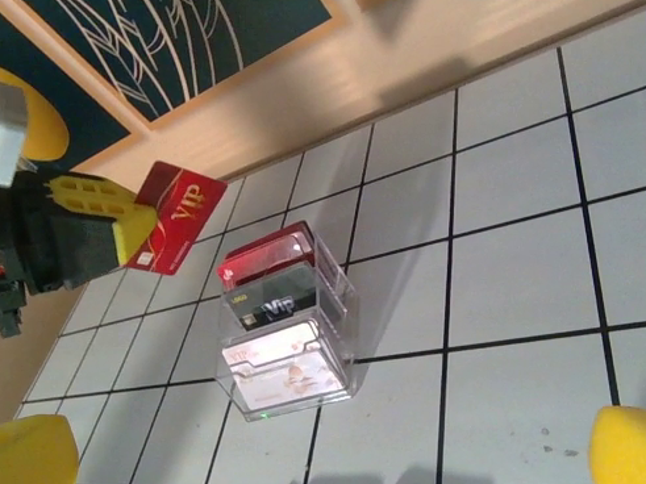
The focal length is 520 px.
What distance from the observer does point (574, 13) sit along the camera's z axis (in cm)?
49.4

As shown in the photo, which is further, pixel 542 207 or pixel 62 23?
pixel 62 23

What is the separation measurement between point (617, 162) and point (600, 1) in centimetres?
20.5

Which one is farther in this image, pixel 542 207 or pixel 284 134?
pixel 284 134

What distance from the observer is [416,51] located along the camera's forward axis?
1.823 feet

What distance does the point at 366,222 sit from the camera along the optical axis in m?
0.492

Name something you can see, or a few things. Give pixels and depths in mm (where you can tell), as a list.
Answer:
- dark teal wall panels [161, 5]: 575 mm
- glossy red card [176, 217]: 346 mm
- clear plastic stand [342, 324]

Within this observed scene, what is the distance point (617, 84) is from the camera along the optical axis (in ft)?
1.348

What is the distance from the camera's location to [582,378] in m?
0.294

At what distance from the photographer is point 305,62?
0.594m

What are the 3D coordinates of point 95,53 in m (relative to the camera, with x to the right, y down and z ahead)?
(-0.283, -0.235, 0.642)

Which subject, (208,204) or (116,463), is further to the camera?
(116,463)

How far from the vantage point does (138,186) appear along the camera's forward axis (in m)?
0.820

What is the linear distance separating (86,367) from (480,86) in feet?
1.845

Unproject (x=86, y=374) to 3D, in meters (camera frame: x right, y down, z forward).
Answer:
(-0.291, 0.162, 0.629)

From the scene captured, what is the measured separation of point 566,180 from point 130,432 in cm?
45.4

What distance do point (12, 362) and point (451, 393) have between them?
696 millimetres

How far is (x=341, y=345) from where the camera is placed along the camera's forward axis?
389 mm
